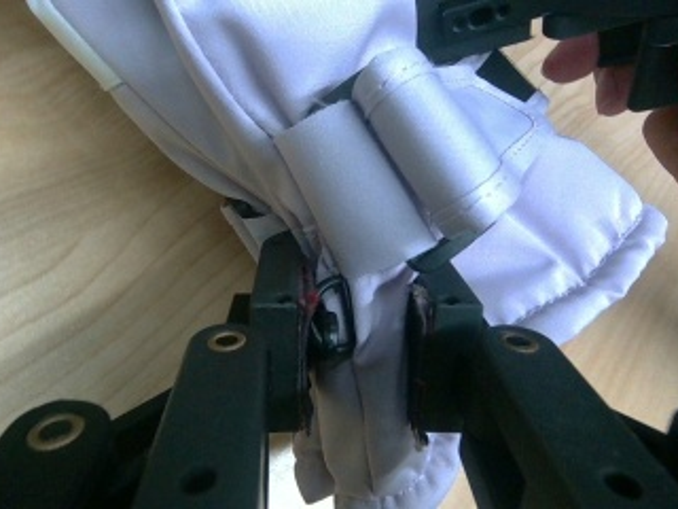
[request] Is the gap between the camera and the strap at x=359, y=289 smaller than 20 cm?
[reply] Yes
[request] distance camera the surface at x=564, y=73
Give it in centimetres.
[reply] 15 cm
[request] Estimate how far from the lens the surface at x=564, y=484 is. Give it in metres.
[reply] 0.05 m
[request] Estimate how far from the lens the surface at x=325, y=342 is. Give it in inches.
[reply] 3 in
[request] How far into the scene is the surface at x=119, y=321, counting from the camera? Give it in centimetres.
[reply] 12 cm
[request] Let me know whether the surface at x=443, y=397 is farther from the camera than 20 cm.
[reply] No
